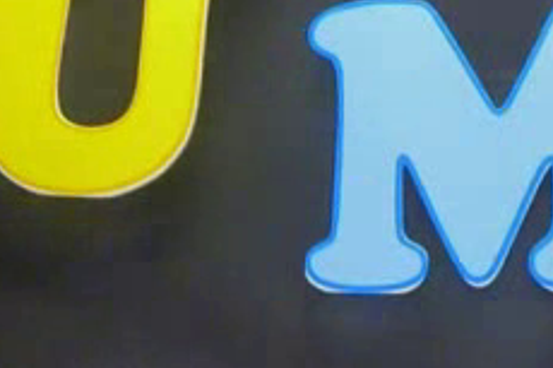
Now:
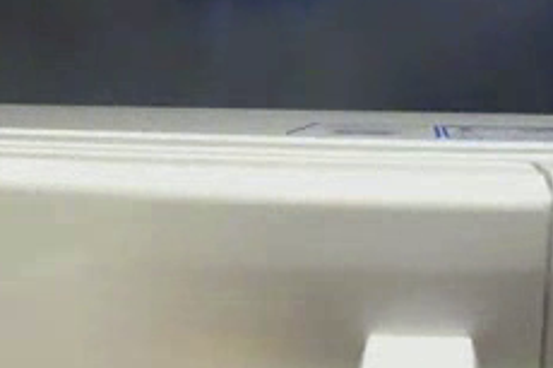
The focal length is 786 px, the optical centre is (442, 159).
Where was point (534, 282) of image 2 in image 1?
out of view
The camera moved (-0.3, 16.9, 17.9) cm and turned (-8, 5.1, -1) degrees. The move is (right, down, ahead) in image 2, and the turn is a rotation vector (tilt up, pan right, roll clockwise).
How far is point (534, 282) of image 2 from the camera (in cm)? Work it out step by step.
Same point in image 1: out of view, so can't triangulate
Depth ≈ 14.0 cm
